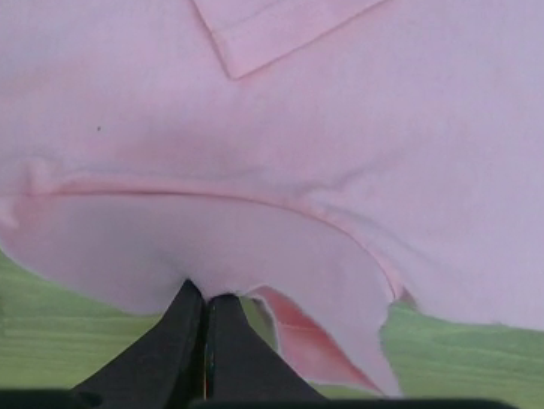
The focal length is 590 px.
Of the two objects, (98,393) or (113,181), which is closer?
(98,393)

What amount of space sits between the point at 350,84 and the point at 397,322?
0.418ft

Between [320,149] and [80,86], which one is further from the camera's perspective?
[320,149]

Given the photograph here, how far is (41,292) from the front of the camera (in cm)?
28.5

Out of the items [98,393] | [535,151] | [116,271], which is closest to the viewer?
[98,393]

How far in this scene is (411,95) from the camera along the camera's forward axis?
293mm

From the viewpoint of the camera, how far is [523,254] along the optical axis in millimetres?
320

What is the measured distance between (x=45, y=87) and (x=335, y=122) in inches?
5.45

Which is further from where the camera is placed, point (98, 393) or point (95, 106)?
point (95, 106)

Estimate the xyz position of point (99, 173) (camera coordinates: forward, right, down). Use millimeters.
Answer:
(274, -81, -15)

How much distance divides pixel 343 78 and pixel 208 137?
7.1cm

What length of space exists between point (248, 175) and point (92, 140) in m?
0.077

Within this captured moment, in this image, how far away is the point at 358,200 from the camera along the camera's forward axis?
29.9 cm

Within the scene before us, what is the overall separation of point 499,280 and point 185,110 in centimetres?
18.8

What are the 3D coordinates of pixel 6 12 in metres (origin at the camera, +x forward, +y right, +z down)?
(0.256, -0.118, -0.086)

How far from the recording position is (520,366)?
333mm

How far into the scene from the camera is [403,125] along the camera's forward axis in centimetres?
29.5

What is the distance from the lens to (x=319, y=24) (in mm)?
279

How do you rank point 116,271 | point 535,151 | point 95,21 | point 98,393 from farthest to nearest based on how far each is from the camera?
point 535,151 > point 116,271 > point 95,21 > point 98,393

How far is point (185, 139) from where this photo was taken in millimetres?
281

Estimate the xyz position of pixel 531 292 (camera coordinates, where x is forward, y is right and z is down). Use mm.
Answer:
(325, 140, 48)

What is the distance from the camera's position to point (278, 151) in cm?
28.9

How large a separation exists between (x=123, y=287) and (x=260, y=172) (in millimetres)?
89
